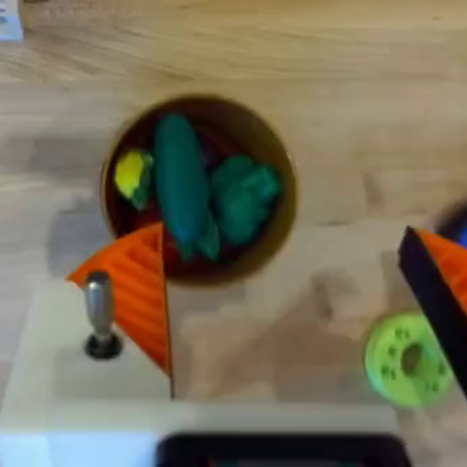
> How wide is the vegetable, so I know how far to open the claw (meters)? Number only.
0.036
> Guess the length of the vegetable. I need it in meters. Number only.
0.101
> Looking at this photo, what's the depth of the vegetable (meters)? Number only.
0.326
